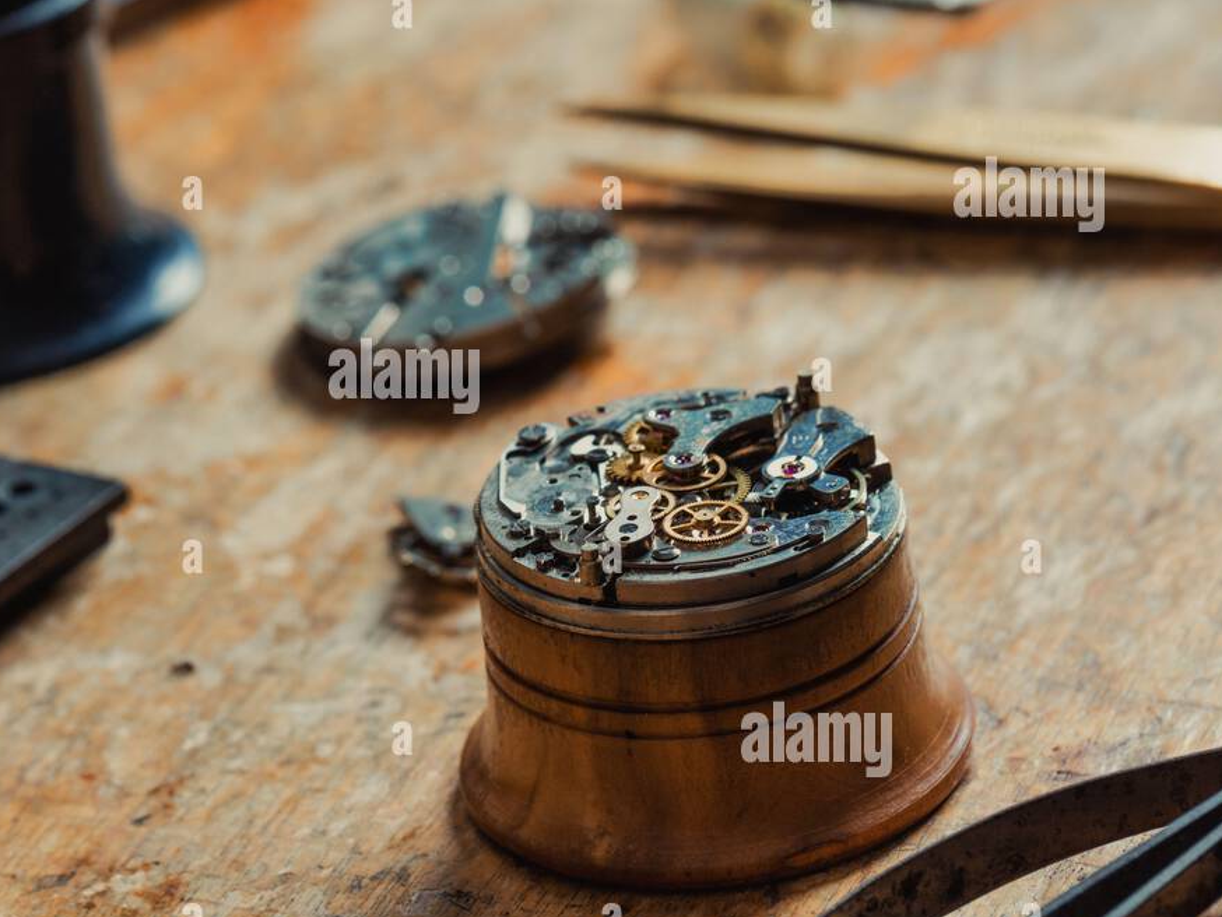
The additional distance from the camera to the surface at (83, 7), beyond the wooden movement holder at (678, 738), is 2.5in.
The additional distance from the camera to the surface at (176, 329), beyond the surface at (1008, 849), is 2.9in.
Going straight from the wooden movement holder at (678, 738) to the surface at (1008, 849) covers 0.9in.
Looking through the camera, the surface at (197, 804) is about 9.1in away.
